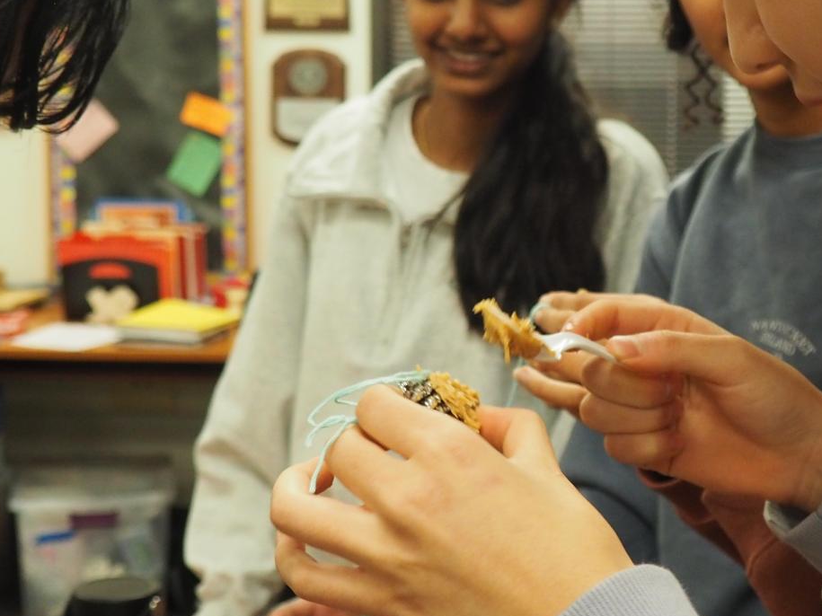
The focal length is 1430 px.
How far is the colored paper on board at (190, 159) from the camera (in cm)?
490.2
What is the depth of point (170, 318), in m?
4.332
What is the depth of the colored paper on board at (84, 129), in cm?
487.5
